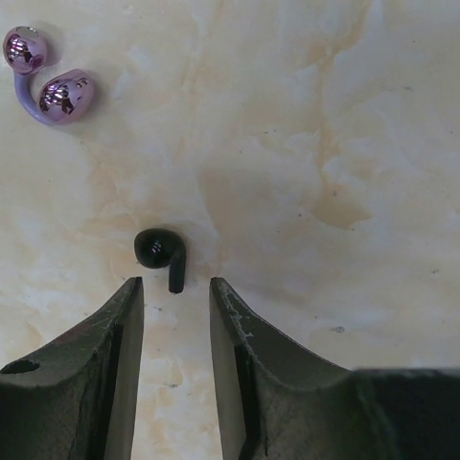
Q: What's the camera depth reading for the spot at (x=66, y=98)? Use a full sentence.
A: The spot at (x=66, y=98) appears at a camera distance of 12.1 cm.
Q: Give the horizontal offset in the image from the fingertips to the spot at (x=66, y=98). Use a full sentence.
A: The side offset from the fingertips to the spot at (x=66, y=98) works out to 3.1 cm left.
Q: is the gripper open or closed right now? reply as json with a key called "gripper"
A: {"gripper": "open"}
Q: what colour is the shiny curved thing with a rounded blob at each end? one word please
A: purple
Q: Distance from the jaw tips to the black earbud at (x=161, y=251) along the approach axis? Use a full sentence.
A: Along the tool axis, the black earbud at (x=161, y=251) sits beyond the tool tip by 1.3 cm.
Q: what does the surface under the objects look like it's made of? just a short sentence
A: it looks like polished marble or a marble-look tile.
